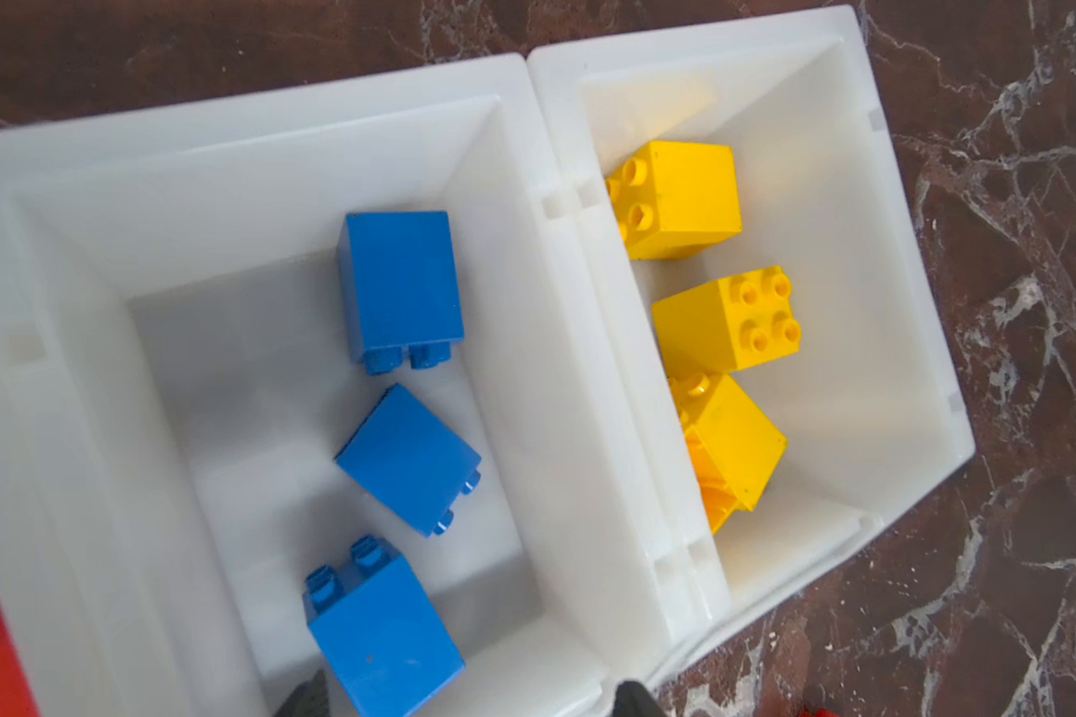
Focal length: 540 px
If I tell you to grab whichever is farther right in the image, which do you take, the yellow brick at (675, 186) or the blue brick at (405, 457)?
Answer: the yellow brick
Suppose the blue brick at (405, 457) gets towed away from the yellow brick at (675, 186). Which side of the blue brick at (405, 457) is at the back, right or left?
Answer: right
If the left and right halves of the photo were swapped, would the blue lego at (373, 619) end up in the left half?
Answer: no
Is a small rightward camera yaw a good way to centre the blue lego at (373, 619)?
Answer: no
